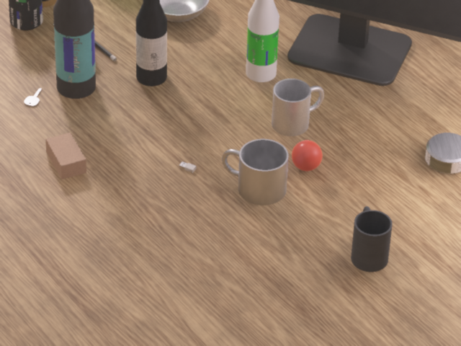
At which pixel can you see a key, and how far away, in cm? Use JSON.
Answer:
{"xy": [32, 99], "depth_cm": 364.4}

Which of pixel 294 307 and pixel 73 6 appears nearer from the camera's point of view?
pixel 294 307

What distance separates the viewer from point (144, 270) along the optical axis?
330.8cm

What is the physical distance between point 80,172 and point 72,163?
31mm

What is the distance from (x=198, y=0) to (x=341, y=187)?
2.000 feet

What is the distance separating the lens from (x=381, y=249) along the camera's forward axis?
3289 mm

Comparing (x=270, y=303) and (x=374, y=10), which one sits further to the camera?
(x=374, y=10)

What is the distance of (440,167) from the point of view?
138.16 inches

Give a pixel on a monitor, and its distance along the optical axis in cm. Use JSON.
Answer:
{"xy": [366, 42], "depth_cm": 378.4}

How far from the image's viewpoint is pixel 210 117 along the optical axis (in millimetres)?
3623

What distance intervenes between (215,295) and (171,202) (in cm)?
24.6

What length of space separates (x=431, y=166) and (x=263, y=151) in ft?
1.043

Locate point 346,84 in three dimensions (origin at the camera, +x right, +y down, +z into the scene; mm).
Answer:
(227, -172, 3709)

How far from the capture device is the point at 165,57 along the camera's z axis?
366.4cm

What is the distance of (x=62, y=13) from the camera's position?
11.590ft

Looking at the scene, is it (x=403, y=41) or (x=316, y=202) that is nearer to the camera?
(x=316, y=202)

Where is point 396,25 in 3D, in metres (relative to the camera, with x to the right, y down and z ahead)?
(0.323, -0.287, 3.703)

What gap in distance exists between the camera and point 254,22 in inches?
142.54

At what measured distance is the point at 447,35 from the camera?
144.66 inches
